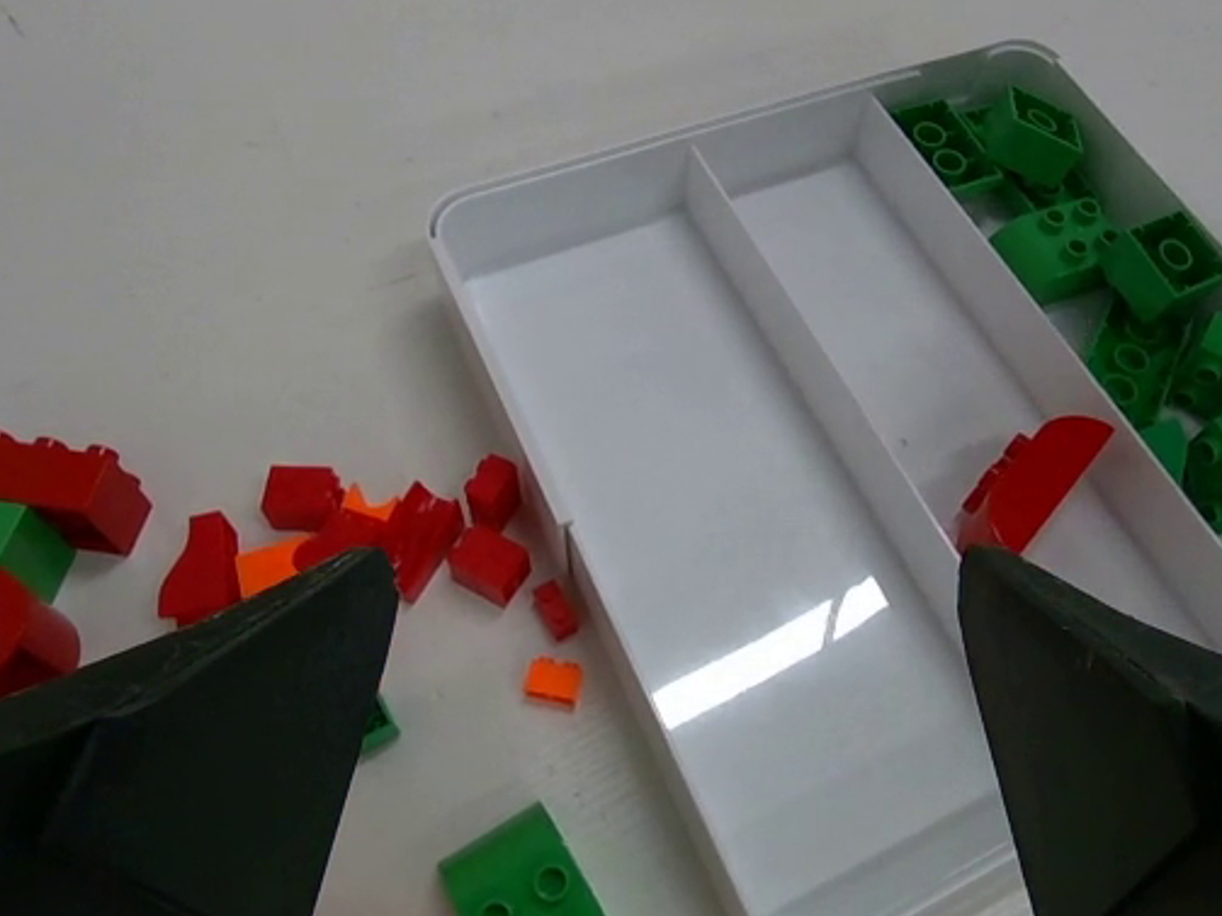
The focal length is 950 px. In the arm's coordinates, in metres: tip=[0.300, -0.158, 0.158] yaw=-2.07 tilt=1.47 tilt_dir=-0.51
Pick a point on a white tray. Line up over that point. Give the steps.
White tray: at (756, 351)
Where the gripper would land: (644, 803)
Gap right in the picture ≈ 0.036 m
Gap up in the picture ≈ 0.160 m
Picture right, in the arm's axes = (cos(yaw), sin(yaw)) = (cos(-2.07), sin(-2.07)) = (-0.479, -0.878)
Picture up, in the arm's axes = (-sin(yaw), cos(yaw)) = (0.878, -0.479)
Move = gap right × picture right + gap up × picture up = 0.036 × (-0.479, -0.878) + 0.160 × (0.878, -0.479) = (0.123, -0.108) m
New position = tip + move = (0.300, -0.158) + (0.123, -0.108) = (0.423, -0.266) m
Distance to move = √(0.123² + (-0.108)²) = 0.164 m
Lined up already (within 0.02 m)? 0.164 ≥ 0.02, so no
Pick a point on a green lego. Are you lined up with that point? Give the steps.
Green lego: at (530, 912)
Where the gripper would land: (644, 803)
Gap right in the picture ≈ -0.029 m
Gap up in the picture ≈ -0.032 m
Picture right, in the arm's axes = (cos(yaw), sin(yaw)) = (cos(-2.07), sin(-2.07)) = (-0.479, -0.878)
Picture up, in the arm's axes = (-sin(yaw), cos(yaw)) = (0.878, -0.479)
Move = gap right × picture right + gap up × picture up = -0.029 × (-0.479, -0.878) + (-0.032) × (0.878, -0.479) = (-0.014, 0.041) m
New position = tip + move = (0.300, -0.158) + (-0.014, 0.041) = (0.286, -0.117) m
Distance to move = √((-0.014)² + 0.041²) = 0.043 m
Lined up (within 0.02 m)? 0.043 ≥ 0.02, so no
